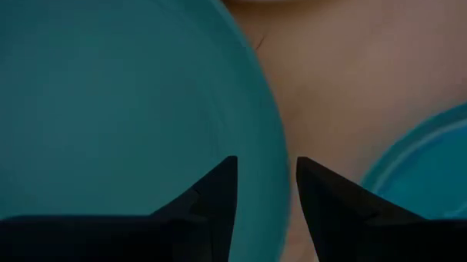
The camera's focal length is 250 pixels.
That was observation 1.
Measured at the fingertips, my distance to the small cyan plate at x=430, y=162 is 3.5 inches.
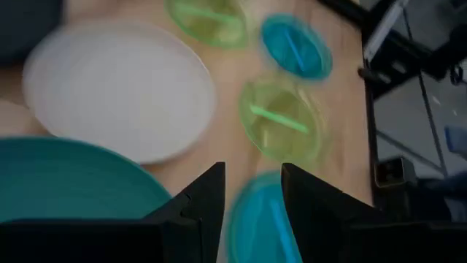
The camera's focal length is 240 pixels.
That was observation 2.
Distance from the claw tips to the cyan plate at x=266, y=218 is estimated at 7.2 inches.
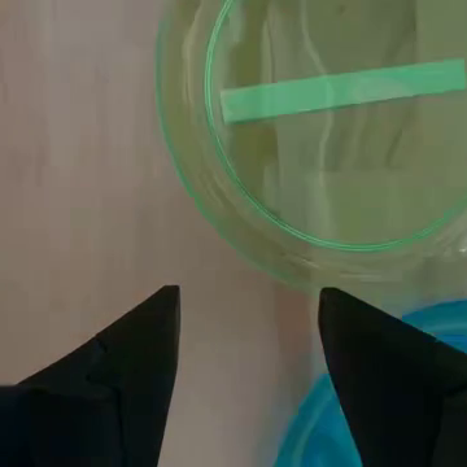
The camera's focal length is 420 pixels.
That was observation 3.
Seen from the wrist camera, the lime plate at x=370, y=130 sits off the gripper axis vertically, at 1.5 inches up.
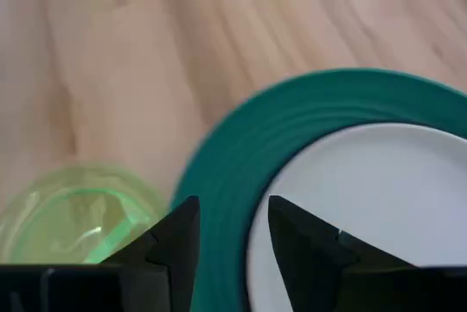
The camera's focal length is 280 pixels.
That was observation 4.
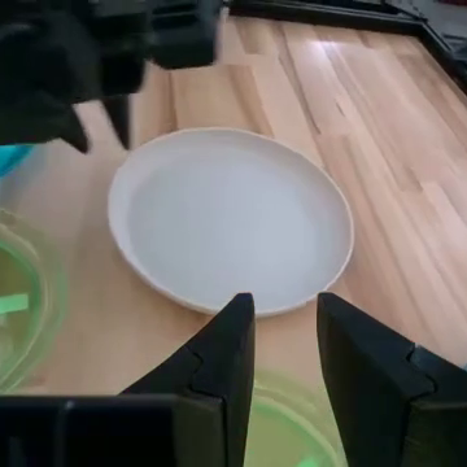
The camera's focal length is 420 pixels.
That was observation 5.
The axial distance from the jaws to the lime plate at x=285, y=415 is 3.9 inches.
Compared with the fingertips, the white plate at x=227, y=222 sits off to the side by 1.2 inches left.
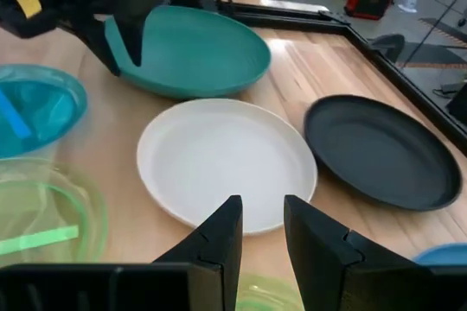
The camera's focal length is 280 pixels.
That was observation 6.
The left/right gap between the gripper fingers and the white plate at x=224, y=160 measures 1.1 inches left.
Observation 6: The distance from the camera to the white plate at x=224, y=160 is 12.3 inches.
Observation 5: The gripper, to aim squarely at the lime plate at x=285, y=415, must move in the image down.
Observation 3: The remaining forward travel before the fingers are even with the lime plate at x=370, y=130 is 2.6 inches.
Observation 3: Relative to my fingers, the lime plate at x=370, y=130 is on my right.
